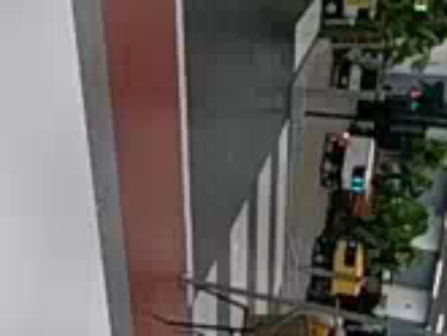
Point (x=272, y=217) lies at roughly 6.45 m from the camera.
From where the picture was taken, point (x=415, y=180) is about 10.48 m away.
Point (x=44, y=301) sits 0.54 m from the camera.
